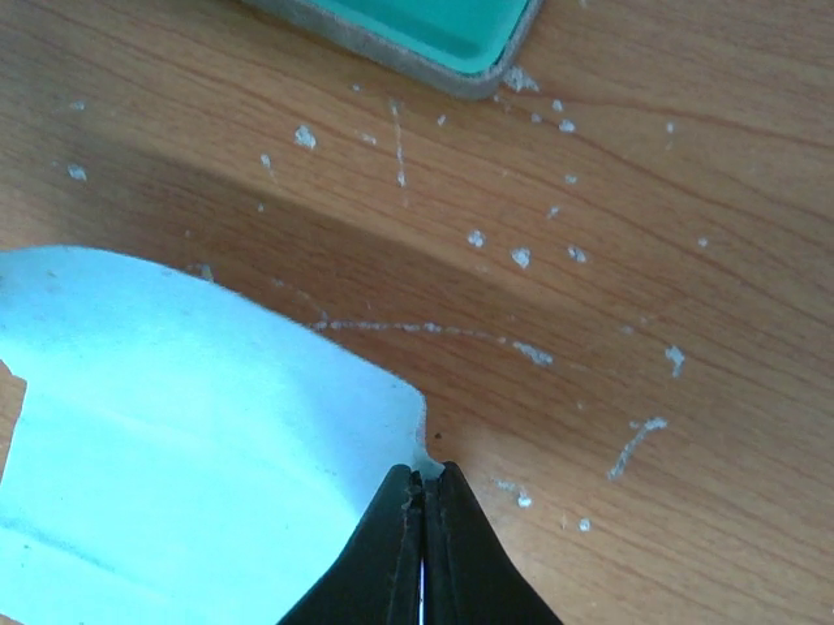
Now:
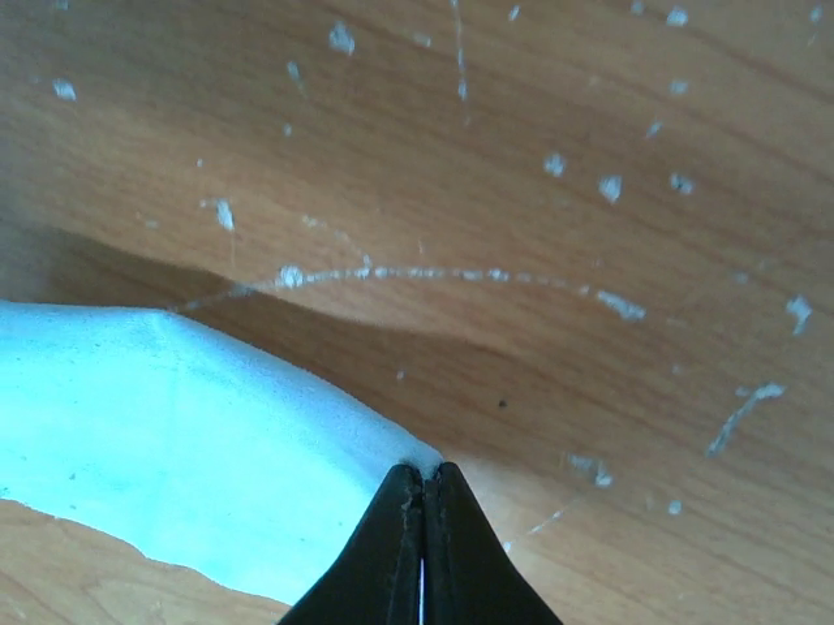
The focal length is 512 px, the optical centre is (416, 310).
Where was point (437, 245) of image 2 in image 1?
[382, 303]
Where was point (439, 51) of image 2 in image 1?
[383, 148]
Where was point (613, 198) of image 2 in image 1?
[523, 265]
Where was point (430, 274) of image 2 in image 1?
[377, 326]
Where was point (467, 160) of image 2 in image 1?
[405, 234]
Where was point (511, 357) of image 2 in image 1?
[444, 396]
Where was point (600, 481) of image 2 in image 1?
[521, 502]
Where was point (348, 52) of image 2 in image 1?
[310, 147]
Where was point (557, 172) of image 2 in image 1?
[478, 244]
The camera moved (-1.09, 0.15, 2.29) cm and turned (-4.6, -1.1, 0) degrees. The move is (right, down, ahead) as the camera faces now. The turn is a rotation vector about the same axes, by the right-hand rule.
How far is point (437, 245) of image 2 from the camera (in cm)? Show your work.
Match in image 1: (382, 303)
Lens distortion: small
Corrected for the turn = (382, 303) rotated by (4.6, 1.1, 0) degrees = (392, 262)
Disparity in x = 392 - 437 = -45 px
Pixels from centre = 392 - 416 = -24 px
Depth = (focal length · move right - pixels from centre · move ahead) / disparity = (512 · (-1.09) - (-24) · 2.29) / (-45) = (-558.08 - (-54.96)) / (-45) = -503.12 / (-45) = 11.2 cm
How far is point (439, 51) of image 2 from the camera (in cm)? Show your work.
Match in image 1: (383, 148)
Lens distortion: small
Corrected for the turn = (383, 148) rotated by (4.6, 1.1, 0) degrees = (392, 102)
Disparity in y = 102 - 51 = 51 px
Pixels from centre = 102 - 310 = -208 px
Depth = (focal length · move down - pixels from centre · move ahead) / disparity = (512 · 0.15 - (-208) · 2.29) / 51 = (76.8 - (-476.32)) / 51 = 553.12 / 51 = 10.8 cm
